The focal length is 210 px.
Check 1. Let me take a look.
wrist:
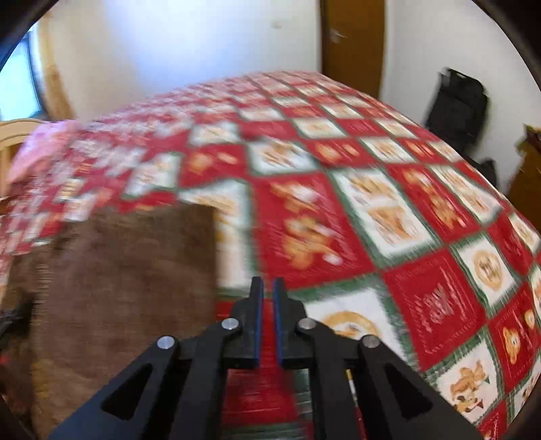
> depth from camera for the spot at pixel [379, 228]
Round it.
19 centimeters
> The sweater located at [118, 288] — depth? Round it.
15 centimeters
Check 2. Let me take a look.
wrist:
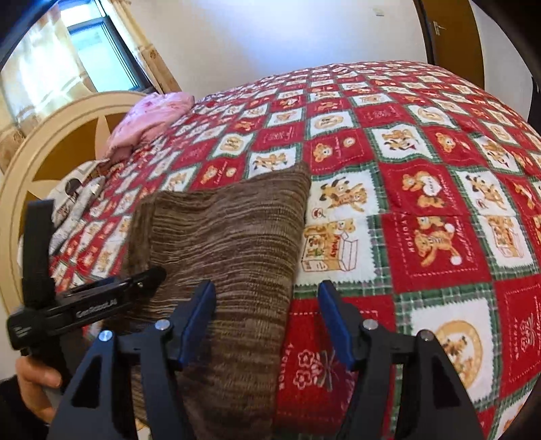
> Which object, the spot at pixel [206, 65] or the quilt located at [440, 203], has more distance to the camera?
the spot at pixel [206, 65]
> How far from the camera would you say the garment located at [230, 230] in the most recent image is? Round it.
16 centimeters
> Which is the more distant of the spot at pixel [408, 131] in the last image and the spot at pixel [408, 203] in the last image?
the spot at pixel [408, 131] in the last image
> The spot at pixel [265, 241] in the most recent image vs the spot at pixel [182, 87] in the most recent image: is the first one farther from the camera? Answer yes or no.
no
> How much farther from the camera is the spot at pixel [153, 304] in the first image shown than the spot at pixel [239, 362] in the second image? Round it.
5 centimeters
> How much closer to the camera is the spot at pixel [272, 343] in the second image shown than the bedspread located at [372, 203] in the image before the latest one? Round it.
11 centimeters
